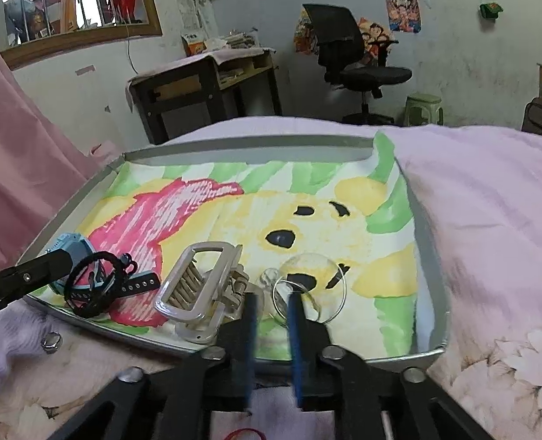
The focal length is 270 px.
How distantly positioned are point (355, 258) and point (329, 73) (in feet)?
5.380

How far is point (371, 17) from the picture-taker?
143.7 cm

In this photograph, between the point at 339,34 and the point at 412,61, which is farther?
the point at 412,61

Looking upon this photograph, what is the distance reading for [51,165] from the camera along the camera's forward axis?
0.469 m

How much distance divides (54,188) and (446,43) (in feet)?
7.839

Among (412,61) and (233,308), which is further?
(412,61)

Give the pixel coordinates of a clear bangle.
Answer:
(310, 292)

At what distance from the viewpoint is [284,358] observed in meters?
0.133

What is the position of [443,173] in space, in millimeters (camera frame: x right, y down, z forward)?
(201, -57, 264)

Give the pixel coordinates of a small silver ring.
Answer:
(51, 342)

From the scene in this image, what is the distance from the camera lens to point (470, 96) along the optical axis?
153.4 cm

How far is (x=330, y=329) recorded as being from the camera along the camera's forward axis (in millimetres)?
145

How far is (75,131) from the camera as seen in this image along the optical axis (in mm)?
683

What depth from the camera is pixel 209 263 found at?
0.198 m

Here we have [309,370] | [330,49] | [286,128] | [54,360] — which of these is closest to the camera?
[309,370]

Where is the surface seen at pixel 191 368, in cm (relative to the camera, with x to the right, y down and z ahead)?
(-2.4, 4.4, 6.9)

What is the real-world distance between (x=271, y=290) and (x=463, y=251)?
0.499ft

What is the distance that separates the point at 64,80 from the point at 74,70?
0.204ft

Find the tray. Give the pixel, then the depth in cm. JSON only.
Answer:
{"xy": [437, 300], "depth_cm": 12.3}

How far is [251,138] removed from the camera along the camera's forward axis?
315 mm
